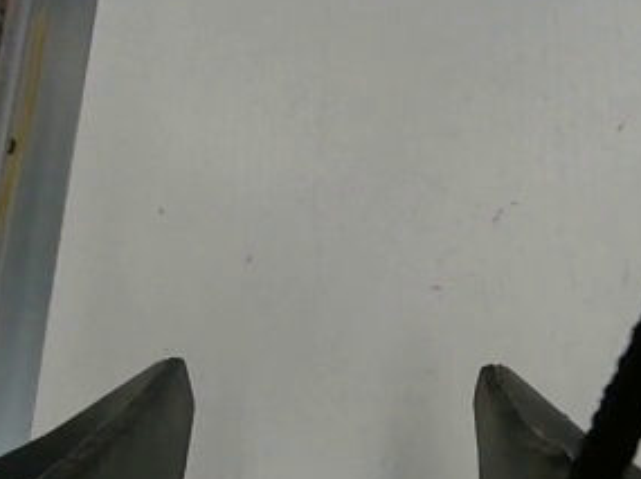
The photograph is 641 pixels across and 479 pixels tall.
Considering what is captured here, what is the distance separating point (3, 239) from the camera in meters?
0.33

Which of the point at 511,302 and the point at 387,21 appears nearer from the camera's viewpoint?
the point at 511,302

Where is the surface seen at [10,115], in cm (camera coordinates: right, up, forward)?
(-12.0, 4.8, 35.1)

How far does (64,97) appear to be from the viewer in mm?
349

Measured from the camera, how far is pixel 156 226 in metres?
0.32

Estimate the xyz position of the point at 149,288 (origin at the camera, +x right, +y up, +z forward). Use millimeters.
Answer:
(-59, -17, 309)

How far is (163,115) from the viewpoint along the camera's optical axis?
0.34m

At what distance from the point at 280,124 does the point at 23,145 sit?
0.325 feet

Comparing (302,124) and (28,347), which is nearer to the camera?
(28,347)

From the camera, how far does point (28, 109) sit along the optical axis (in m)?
0.35

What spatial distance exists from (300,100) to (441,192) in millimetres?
66

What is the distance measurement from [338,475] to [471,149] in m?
0.12

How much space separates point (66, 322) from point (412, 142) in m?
0.14

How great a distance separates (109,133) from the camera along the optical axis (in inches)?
13.31

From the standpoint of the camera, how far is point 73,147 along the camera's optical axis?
0.34 metres

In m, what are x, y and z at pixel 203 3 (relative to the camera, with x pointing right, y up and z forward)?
(-0.046, 0.093, 0.358)

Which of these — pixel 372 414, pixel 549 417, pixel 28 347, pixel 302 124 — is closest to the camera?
pixel 549 417

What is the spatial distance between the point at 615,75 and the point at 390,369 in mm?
138

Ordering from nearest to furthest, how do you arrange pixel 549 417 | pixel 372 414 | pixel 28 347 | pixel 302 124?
pixel 549 417 → pixel 372 414 → pixel 28 347 → pixel 302 124

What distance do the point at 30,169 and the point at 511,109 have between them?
0.590ft

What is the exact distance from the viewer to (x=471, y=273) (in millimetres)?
295

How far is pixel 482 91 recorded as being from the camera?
1.065ft

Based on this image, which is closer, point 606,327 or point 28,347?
point 606,327
